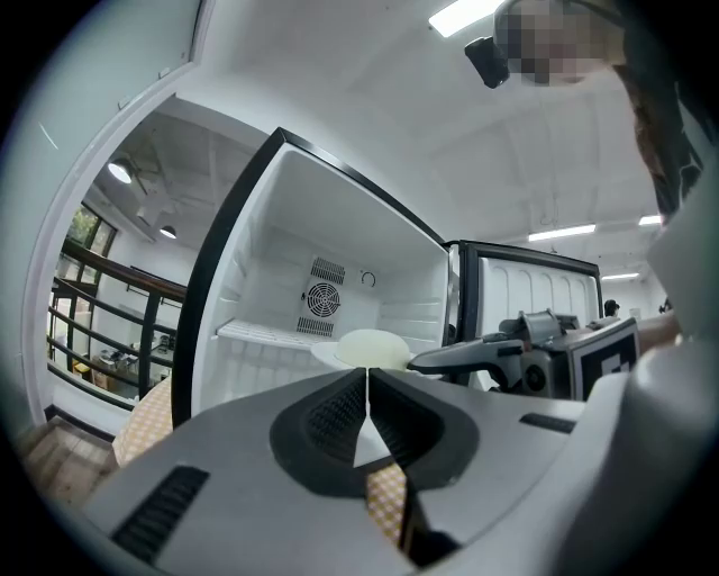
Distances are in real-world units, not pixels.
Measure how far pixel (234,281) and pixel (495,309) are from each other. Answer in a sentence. The direct distance between pixel (234,281) and pixel (495,309) works out to 43.8 centimeters.
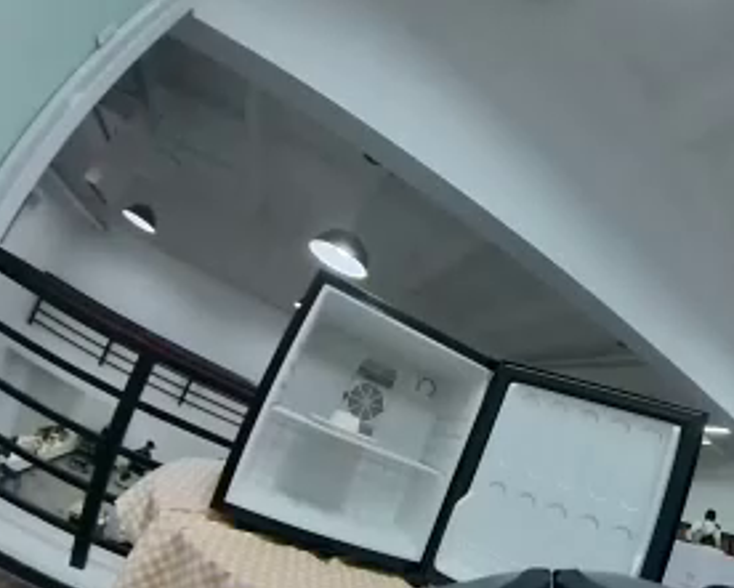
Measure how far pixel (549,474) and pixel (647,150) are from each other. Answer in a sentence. The direct distance between pixel (549,474) and pixel (647,150) works out to 282.0 centimeters.
